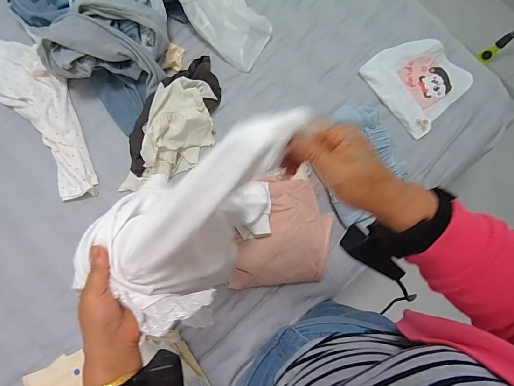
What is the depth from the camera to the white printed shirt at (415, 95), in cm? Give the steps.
Edge pixels: (366, 62), (428, 132)
True size across the view: about 23.1 cm
Apparent size = sqrt((428 - 366)^2 + (132 - 62)^2) = 94 px
Focal length: about 330 px
Depth = focal length * true size / apparent size = 330 * 23.1 / 94 = 81.1 cm
